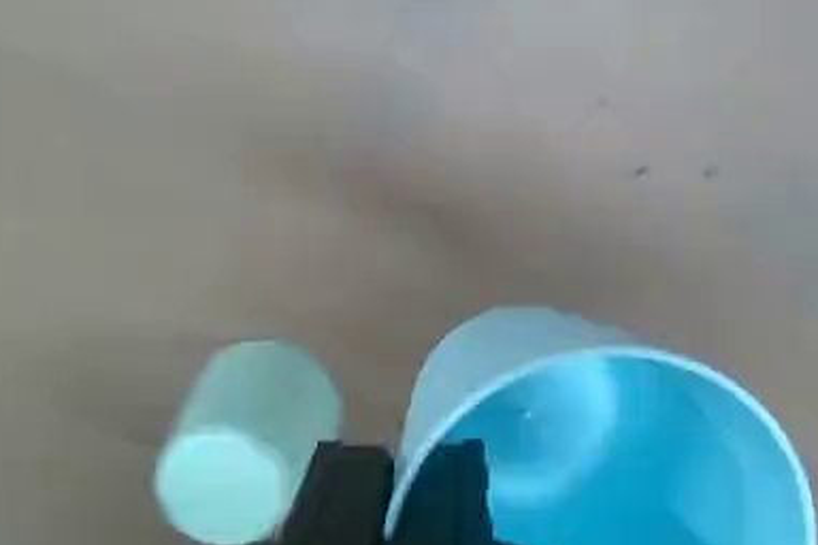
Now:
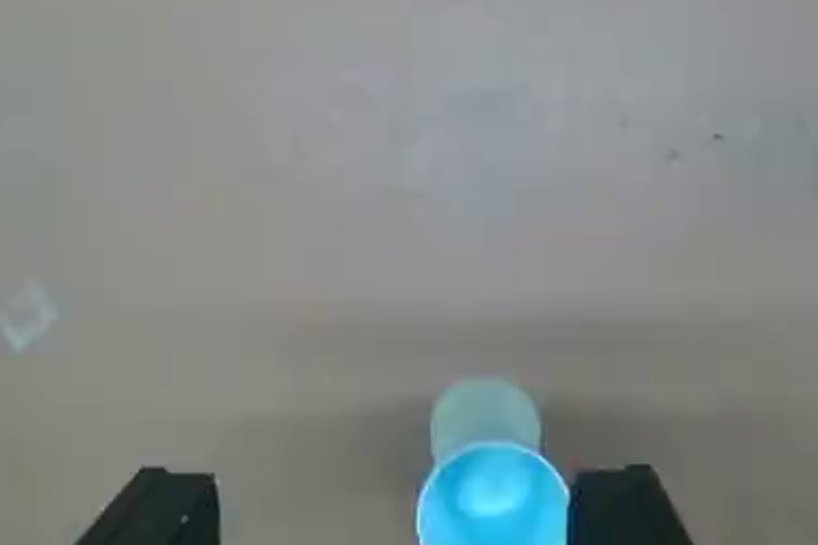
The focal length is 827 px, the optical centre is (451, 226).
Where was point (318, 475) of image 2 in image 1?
[37, 379]
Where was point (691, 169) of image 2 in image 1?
[657, 199]
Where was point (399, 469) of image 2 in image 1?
[141, 411]
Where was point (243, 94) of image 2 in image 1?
out of view
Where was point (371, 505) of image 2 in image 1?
[92, 439]
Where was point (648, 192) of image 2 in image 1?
[591, 206]
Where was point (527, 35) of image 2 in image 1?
out of view
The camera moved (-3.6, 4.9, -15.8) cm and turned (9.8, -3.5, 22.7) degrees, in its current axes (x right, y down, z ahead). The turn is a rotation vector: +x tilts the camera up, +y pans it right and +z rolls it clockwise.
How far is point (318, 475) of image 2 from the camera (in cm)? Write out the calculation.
In image 1: (37, 379)
Lens distortion: small
With the camera's turn undone = (37, 379) rotated by (-9.8, 3.5, -22.7) degrees = (195, 669)
Parallax in y = 669 - 475 = 194 px
Pixels from centre = 669 - 226 = 443 px
Depth = (focal length * move down - pixels from centre * move ahead) / parallax = (827 * 4.9 - 443 * (-15.8)) / 194 = (4052.3 - (-6999.4)) / 194 = 11051.7 / 194 = 57.0 cm
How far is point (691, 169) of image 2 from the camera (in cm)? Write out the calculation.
In image 1: (657, 199)
Lens distortion: small
With the camera's turn undone = (657, 199) rotated by (-9.8, 3.5, -22.7) degrees = (711, 249)
Parallax in y = 249 - 169 = 80 px
Pixels from centre = 249 - 226 = 23 px
Depth = (focal length * move down - pixels from centre * move ahead) / parallax = (827 * 4.9 - 23 * (-15.8)) / 80 = (4052.3 - (-363.4)) / 80 = 4415.7 / 80 = 55.2 cm
